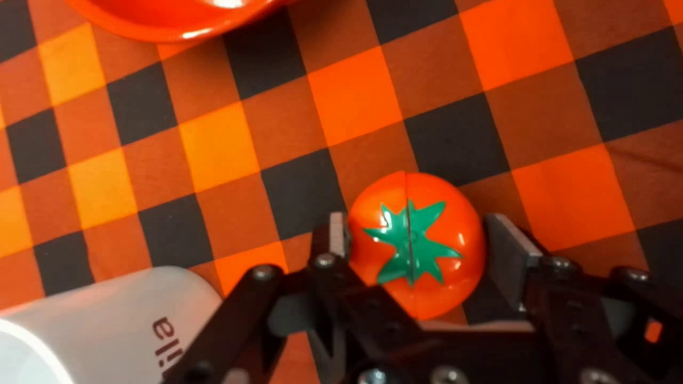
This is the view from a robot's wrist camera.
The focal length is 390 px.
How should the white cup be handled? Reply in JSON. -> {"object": "white cup", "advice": "Grip it gently but firmly and avoid knocking it over."}
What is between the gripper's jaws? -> A shiny red toy tomato with a green leafy top is between the jaws.
Along the viewing direction, how far away is point <387, 130>? [cm] No need to be exact. Don't use digits. -> twenty centimetres
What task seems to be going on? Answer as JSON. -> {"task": "picking up or placing a toy tomato with a gripper"}
In this picture, how far from the camera is point <545, 79>? [cm] No need to be exact. Don't use digits. -> eighteen centimetres
How far is the round red tomato near <416, 246> from me, looking through this camera? [cm] No need to be exact. Don't use digits. -> fifteen centimetres
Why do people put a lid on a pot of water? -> A lid keeps the heat in, so the water boils faster.
is point <650, 157> further away than 9 centimetres from cam -> yes
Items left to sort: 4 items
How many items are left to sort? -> There are 4 items left to sort.
